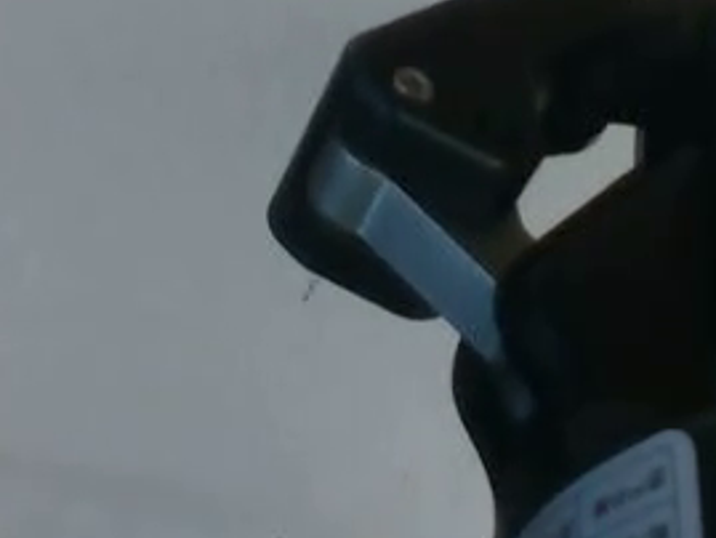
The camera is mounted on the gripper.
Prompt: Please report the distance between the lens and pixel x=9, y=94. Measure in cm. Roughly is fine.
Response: About 59 centimetres from the camera.

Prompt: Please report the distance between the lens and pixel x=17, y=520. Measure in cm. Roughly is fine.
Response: About 77 centimetres from the camera.

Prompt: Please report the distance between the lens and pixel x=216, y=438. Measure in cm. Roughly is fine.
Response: About 71 centimetres from the camera.

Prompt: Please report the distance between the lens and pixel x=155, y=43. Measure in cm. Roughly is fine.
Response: About 56 centimetres from the camera.

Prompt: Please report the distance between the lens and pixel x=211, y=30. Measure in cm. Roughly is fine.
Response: About 56 centimetres from the camera.

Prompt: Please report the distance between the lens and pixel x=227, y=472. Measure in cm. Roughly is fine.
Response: About 73 centimetres from the camera.

